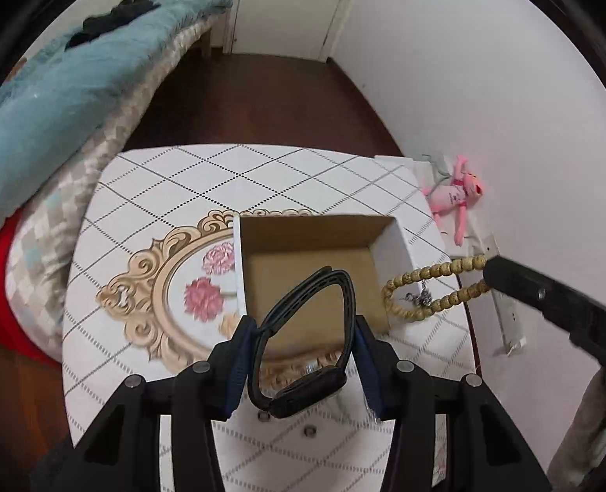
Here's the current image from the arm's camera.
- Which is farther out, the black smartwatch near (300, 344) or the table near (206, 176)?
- the table
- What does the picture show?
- A black gripper holds a black wristband over a table with an open box, while another arm holds a beaded bracelet, in a room with a bed.
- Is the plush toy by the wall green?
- No, the plush toy by the wall is pink.
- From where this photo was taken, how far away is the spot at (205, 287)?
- 244 mm
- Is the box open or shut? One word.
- Open
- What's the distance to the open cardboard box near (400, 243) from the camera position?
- 257 mm
